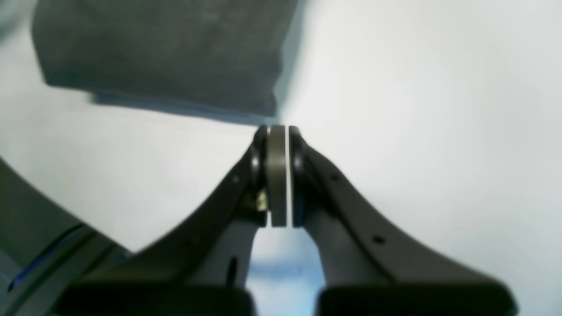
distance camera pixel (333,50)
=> I'd say 19.5 cm.
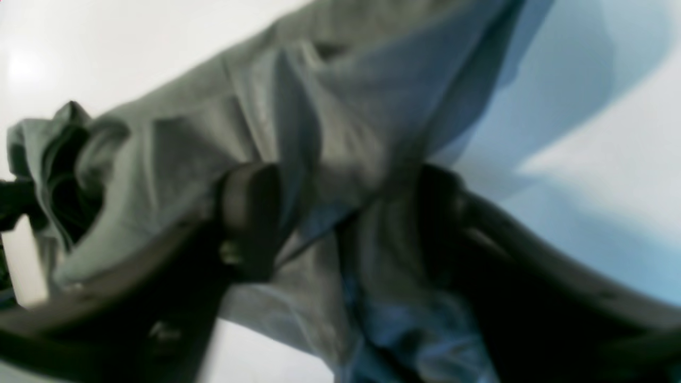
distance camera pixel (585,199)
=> I'd say 10.6 cm.
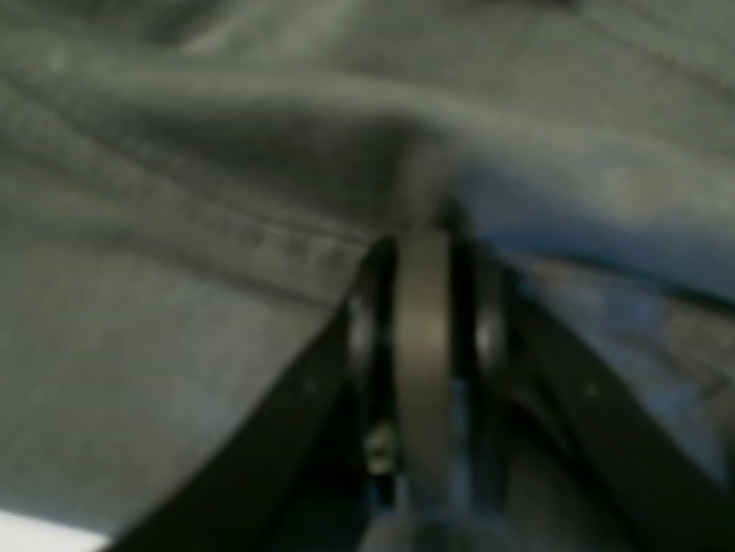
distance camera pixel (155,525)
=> I'd say 6.2 cm.
